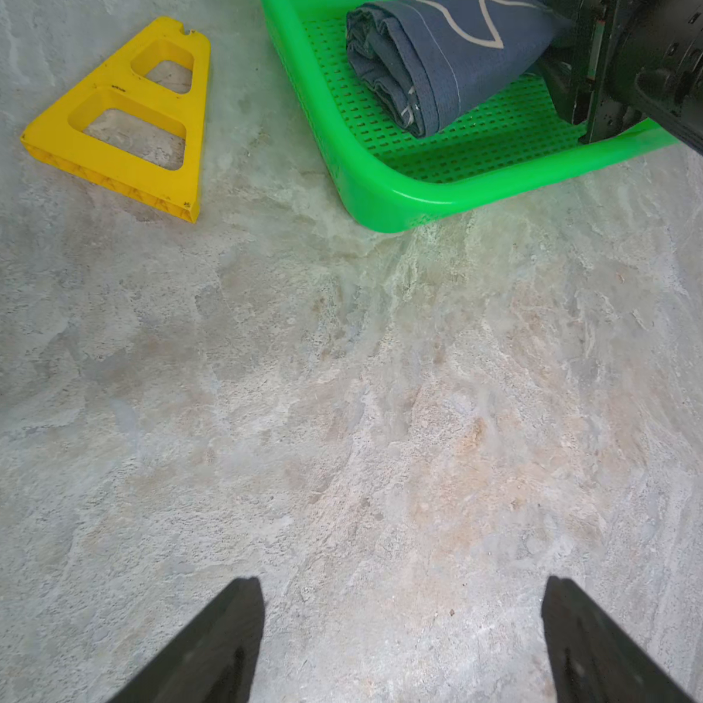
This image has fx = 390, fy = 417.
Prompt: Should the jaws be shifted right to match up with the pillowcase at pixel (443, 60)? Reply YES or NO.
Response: YES

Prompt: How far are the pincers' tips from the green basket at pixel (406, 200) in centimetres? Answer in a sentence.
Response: It measures 18.9cm.

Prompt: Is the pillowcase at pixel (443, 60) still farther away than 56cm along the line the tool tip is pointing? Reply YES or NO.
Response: NO

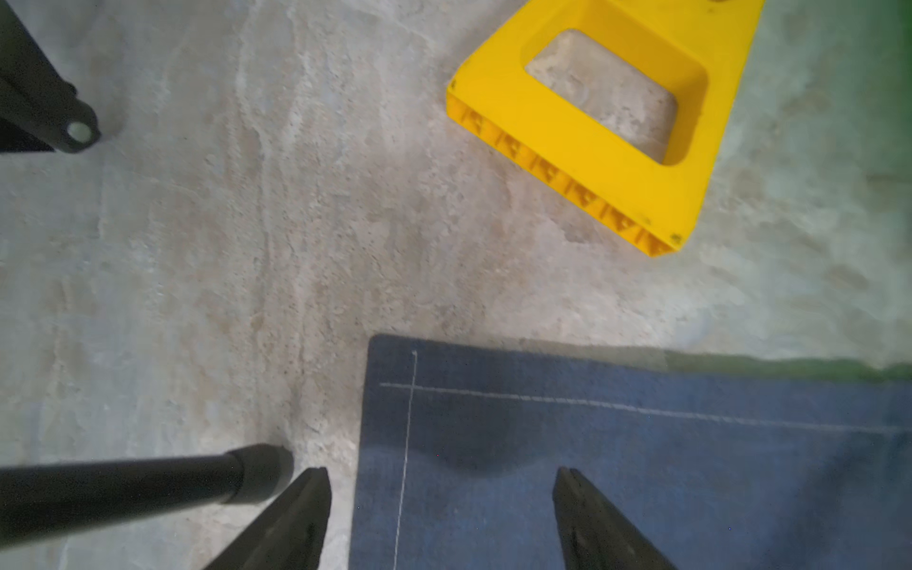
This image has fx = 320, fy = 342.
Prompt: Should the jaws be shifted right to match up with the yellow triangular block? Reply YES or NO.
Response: YES

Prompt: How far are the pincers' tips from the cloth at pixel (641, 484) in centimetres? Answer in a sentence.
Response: It measures 7.6cm.

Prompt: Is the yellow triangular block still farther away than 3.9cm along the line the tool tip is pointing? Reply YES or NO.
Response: YES

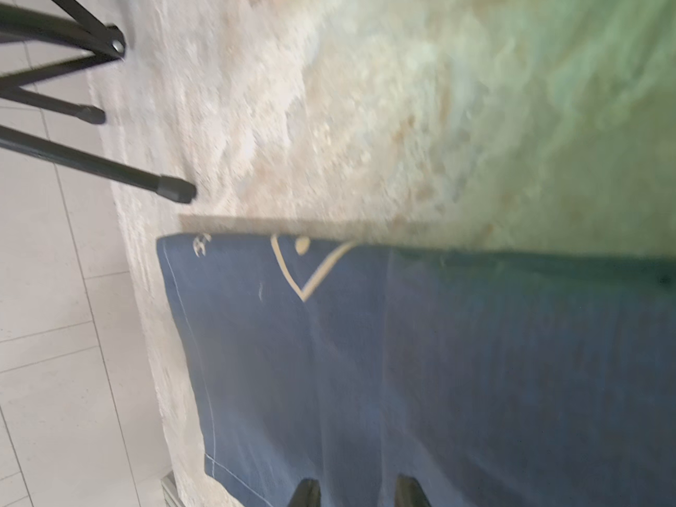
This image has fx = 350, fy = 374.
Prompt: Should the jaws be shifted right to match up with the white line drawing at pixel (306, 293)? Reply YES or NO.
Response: NO

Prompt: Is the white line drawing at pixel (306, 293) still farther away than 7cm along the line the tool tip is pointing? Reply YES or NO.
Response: YES

